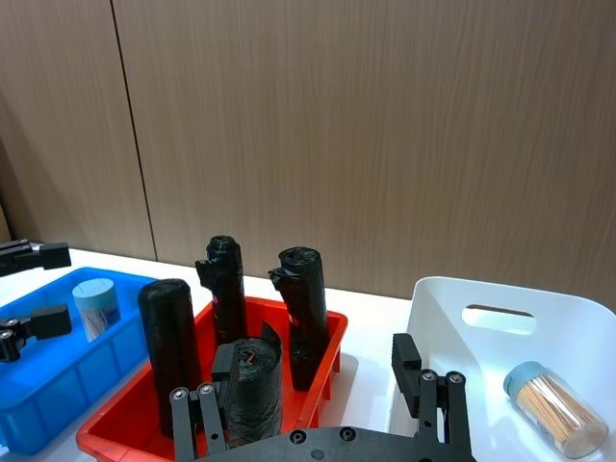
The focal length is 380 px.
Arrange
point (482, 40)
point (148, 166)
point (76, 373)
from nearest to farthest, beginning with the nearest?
point (76, 373)
point (482, 40)
point (148, 166)

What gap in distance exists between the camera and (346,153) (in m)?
0.573

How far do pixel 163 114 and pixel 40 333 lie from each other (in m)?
0.505

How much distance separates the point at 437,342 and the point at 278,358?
0.294 metres

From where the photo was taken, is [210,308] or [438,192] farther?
[438,192]

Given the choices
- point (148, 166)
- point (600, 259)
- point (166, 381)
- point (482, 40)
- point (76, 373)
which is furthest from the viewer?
point (148, 166)

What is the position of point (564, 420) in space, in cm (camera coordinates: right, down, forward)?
(23.8, 17.4, 34.5)

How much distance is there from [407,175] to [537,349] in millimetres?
277

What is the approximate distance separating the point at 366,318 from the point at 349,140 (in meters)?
0.271

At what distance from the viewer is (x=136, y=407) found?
13.94 inches

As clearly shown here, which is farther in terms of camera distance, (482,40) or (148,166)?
(148,166)

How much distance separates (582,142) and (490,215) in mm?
140

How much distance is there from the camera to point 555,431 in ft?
1.137

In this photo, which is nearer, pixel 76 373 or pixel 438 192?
pixel 76 373

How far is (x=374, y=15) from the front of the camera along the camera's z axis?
497mm

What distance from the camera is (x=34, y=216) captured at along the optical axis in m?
0.821

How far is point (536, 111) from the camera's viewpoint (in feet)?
1.571

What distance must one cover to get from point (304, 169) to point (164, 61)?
0.289 meters

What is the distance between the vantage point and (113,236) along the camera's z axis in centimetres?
77.5

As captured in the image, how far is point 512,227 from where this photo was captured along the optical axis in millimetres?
537

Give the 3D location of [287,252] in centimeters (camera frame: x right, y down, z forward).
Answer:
(-2.0, 2.3, 40.6)

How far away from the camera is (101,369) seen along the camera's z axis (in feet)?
1.384

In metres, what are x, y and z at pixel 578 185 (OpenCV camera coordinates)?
(0.358, -0.061, 0.493)
